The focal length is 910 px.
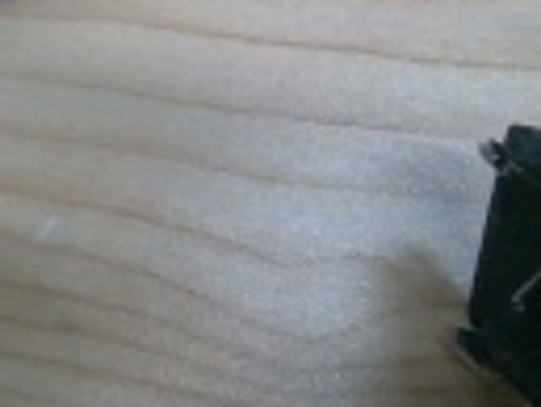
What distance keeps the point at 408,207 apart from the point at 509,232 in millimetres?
25

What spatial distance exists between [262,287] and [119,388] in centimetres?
2.0

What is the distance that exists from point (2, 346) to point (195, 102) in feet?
0.129

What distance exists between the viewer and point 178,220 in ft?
0.360

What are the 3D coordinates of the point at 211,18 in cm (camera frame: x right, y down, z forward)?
(-0.8, -2.5, 12.3)

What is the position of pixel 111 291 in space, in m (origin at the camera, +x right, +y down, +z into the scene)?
(-0.018, 0.010, 0.104)

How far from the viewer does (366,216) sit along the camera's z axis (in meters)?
0.116

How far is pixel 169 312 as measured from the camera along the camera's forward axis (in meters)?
0.105

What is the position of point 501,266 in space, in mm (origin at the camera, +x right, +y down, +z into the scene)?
(21, 6, 94)

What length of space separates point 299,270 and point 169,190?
0.018 metres

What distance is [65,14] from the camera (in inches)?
4.64

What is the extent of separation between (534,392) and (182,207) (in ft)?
0.136

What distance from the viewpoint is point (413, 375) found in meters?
0.109

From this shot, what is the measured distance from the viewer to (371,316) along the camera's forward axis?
111mm

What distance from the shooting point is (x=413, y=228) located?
117 mm

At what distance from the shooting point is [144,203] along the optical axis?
110mm

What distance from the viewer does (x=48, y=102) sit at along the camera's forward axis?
0.367 feet
